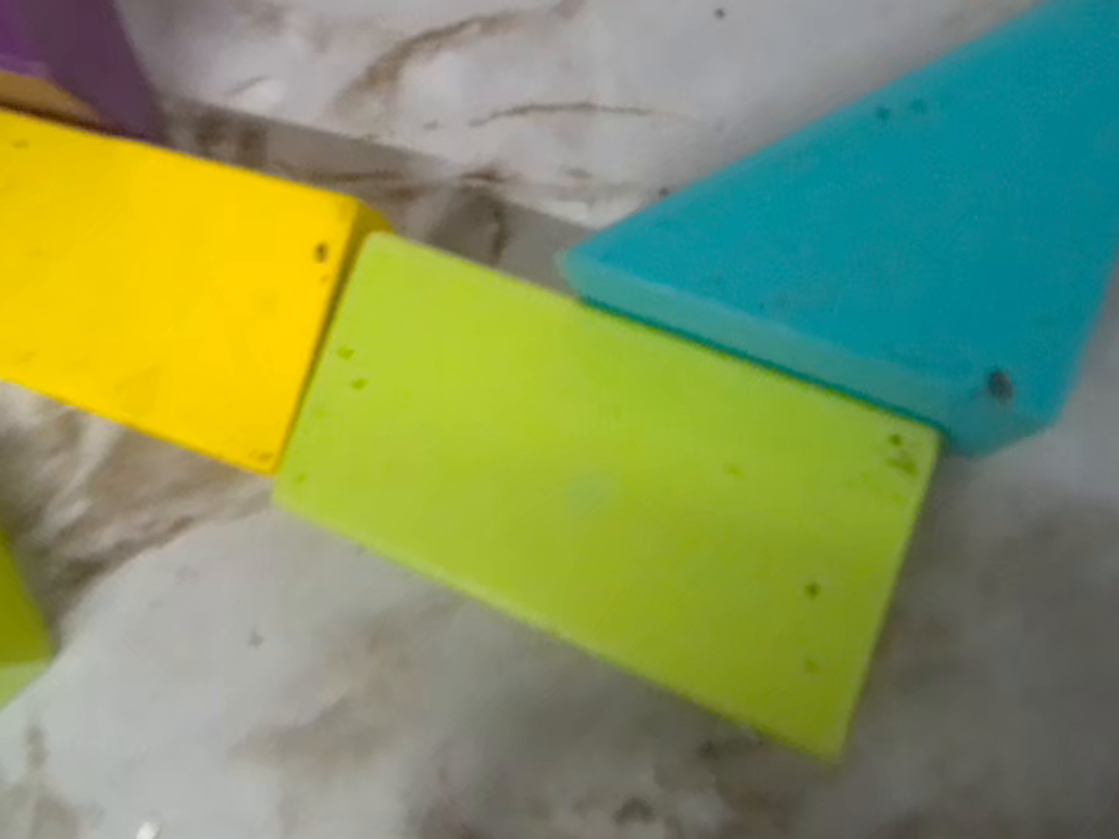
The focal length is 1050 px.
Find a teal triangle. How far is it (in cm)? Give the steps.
Pixel: (902, 254)
Endpoints: (889, 87), (1057, 411)
Size in the image = √((1057 − 889)² + (411 − 87)²) = 365 px
Real size ≈ 2.7 cm
Distance from the camera = focal length × real size / size in the image = 1050 × 2.7 / 365 = 7.8 cm
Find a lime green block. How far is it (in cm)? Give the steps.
Pixel: (633, 487)
Endpoints: (311, 387), (889, 596)
Size in the image = √((889 − 311)² + (596 − 387)²) = 615 px
Real size ≈ 5.9 cm
Distance from the camera = focal length × real size / size in the image = 1050 × 5.9 / 615 = 10.1 cm
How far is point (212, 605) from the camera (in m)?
0.13
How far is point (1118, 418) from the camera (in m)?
0.10
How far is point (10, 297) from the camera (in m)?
0.12
